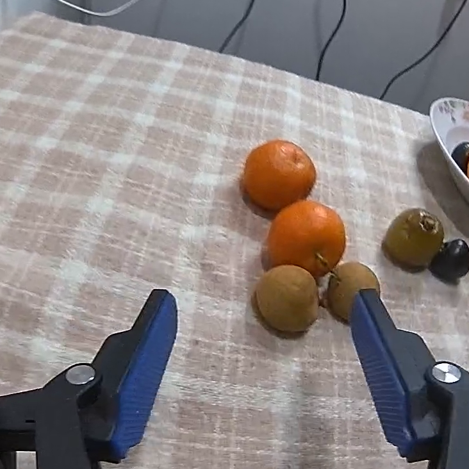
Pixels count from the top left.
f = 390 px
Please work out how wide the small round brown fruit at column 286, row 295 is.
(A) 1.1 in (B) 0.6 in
A
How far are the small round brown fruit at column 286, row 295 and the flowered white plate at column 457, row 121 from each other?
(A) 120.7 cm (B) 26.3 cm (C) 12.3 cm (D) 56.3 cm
B
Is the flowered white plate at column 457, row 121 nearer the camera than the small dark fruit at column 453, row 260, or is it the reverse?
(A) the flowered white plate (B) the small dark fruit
B
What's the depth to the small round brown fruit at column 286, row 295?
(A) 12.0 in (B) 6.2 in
B
